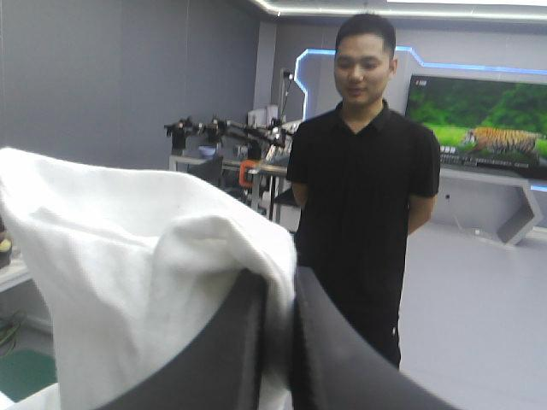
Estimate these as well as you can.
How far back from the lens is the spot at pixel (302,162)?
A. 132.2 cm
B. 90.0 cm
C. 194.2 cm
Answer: A
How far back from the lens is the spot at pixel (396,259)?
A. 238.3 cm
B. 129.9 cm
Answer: B
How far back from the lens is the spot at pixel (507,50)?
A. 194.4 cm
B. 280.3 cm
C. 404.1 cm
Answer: C
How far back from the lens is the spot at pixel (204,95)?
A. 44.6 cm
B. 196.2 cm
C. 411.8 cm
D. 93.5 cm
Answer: C
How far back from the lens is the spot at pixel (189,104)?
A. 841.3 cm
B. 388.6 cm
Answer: B
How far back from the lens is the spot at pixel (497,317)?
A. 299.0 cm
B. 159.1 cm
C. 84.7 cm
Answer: A
